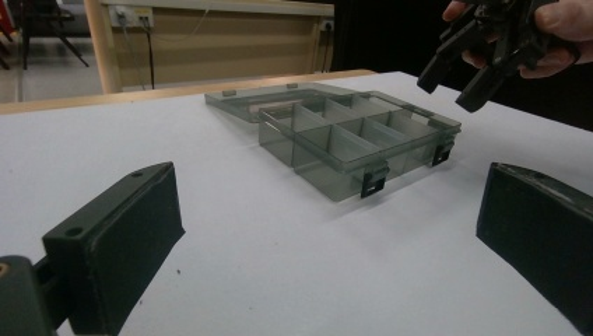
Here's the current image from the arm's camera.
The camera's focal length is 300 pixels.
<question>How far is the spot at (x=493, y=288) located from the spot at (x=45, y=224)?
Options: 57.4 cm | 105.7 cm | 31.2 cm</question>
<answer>31.2 cm</answer>
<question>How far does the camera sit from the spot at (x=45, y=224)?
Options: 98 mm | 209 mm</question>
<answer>209 mm</answer>
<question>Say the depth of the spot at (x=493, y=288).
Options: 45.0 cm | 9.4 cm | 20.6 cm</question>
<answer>20.6 cm</answer>
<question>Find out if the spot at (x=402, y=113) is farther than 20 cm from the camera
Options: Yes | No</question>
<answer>Yes</answer>
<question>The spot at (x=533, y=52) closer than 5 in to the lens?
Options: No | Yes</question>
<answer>No</answer>
